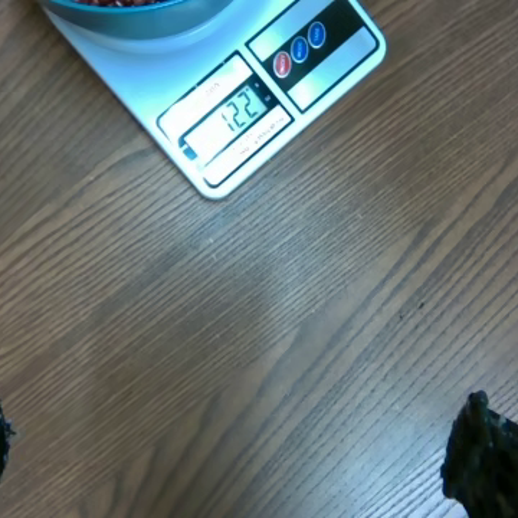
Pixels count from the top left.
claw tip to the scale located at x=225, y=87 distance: 24 centimetres.
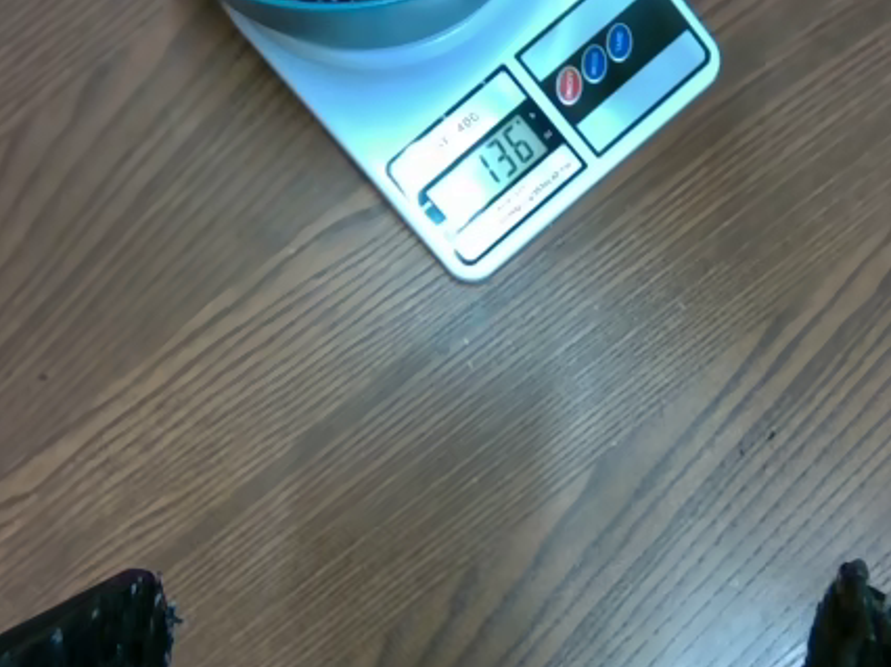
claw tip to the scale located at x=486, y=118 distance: 24 centimetres.
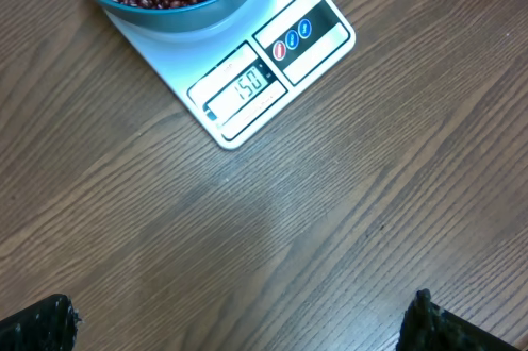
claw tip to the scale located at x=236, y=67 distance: 24 centimetres.
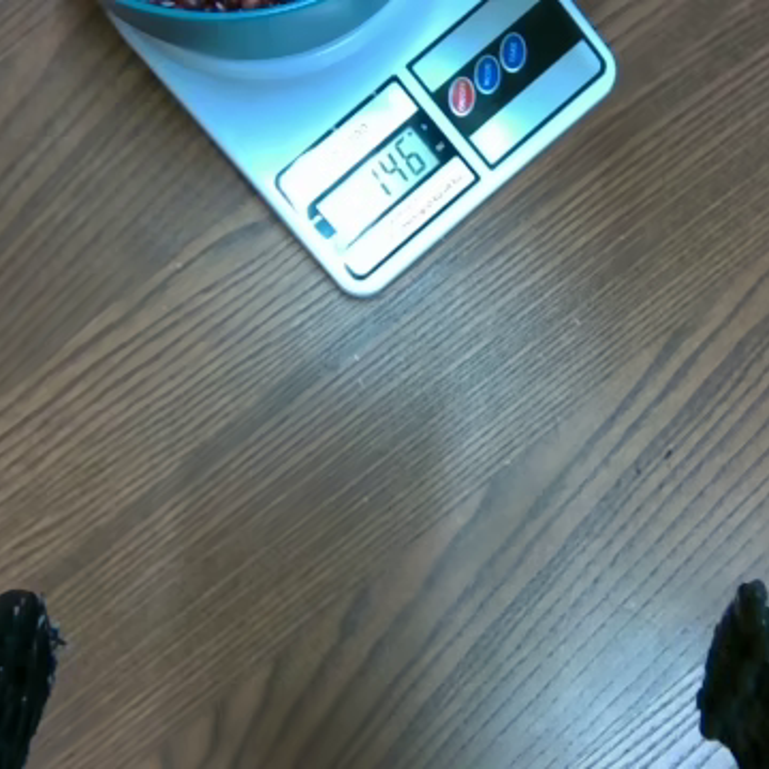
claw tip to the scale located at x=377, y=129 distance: 24 centimetres.
